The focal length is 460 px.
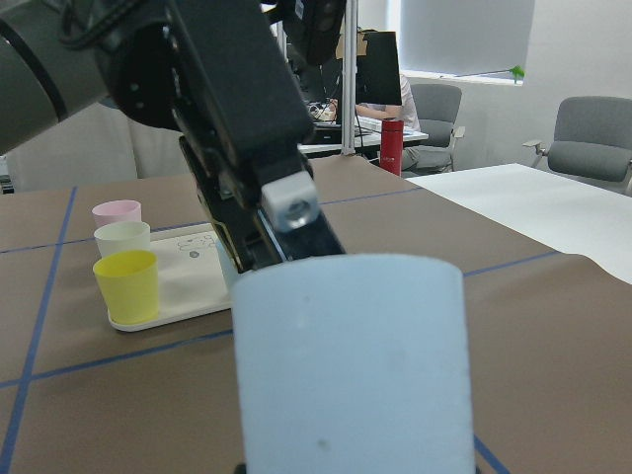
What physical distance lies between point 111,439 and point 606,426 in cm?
46.8

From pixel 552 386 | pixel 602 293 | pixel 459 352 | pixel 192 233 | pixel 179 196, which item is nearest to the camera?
pixel 459 352

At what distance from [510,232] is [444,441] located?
2.619 ft

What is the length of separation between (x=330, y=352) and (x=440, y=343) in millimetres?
35

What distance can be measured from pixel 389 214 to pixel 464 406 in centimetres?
83.3

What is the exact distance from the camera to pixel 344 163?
1365mm

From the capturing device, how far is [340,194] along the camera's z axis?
109.8cm

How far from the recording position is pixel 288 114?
183mm

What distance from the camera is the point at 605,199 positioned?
133.1cm

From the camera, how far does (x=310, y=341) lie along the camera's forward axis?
132mm

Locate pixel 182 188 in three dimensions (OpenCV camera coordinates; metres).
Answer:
(-0.344, -0.121, 1.163)

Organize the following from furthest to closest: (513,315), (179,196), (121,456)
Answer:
(179,196), (513,315), (121,456)

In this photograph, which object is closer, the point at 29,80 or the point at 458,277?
the point at 458,277

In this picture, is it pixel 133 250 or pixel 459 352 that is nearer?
pixel 459 352

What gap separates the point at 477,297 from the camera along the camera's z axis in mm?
651

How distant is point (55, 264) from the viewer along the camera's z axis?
77.4cm

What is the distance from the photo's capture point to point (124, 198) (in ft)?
3.586

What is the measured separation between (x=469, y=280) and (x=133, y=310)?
18.85 inches

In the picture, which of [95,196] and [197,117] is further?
[95,196]

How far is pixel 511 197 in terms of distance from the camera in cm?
136.6

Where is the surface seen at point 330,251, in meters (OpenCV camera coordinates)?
(0.005, 0.006, 0.187)

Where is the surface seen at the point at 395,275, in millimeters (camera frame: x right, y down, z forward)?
(23, 12, 136)

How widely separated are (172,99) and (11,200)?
1073 mm
